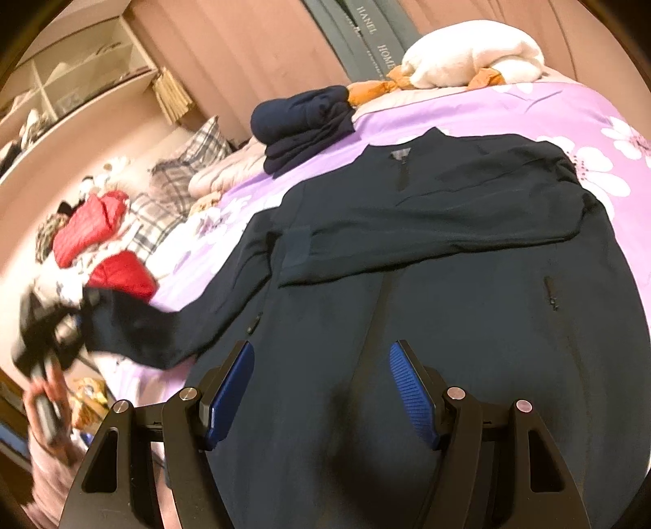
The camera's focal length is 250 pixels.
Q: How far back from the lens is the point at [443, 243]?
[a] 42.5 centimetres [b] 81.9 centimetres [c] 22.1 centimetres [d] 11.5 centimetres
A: c
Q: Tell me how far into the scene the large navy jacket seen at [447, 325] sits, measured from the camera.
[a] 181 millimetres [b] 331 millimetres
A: a
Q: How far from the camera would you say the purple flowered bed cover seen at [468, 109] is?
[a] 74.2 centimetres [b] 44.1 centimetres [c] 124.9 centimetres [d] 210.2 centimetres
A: b
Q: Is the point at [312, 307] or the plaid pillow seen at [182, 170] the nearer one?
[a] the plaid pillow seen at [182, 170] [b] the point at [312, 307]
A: b
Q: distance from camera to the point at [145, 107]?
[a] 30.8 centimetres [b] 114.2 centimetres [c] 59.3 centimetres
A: b
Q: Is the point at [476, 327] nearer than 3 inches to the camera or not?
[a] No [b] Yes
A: a
